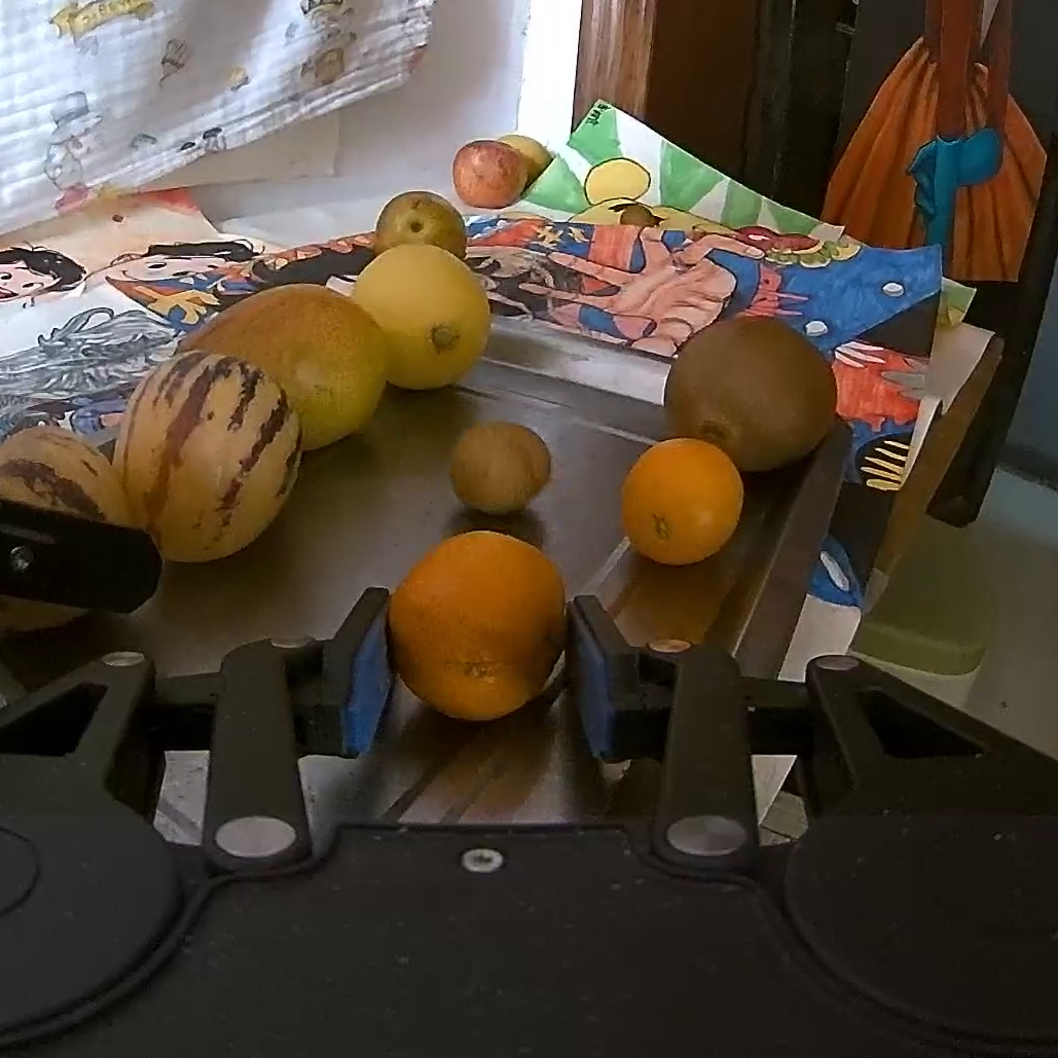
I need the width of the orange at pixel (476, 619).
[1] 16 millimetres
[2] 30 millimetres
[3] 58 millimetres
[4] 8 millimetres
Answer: [2]
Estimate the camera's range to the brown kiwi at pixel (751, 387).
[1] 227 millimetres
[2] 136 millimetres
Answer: [1]
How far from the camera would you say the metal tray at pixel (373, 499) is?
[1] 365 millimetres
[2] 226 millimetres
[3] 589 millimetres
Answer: [2]
